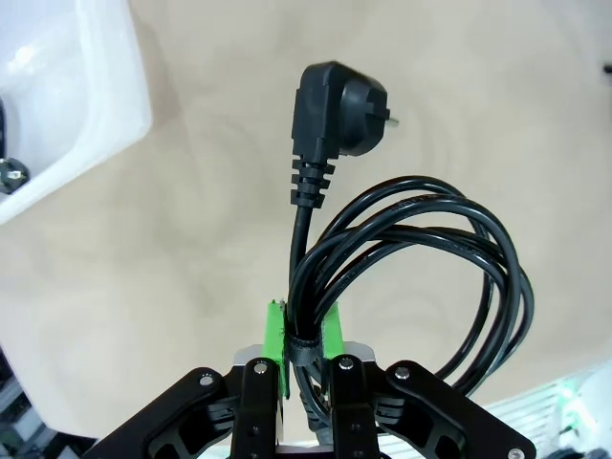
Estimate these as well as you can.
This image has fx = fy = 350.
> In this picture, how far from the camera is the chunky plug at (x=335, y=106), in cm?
12.2 centimeters.
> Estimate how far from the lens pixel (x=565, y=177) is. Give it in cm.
27.7 centimeters.
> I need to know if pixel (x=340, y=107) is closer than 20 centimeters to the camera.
Yes.
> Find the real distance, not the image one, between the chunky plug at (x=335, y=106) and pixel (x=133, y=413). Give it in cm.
43.6 centimeters.
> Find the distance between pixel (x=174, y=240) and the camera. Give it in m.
0.306 meters.
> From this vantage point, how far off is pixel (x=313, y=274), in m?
0.132 meters.
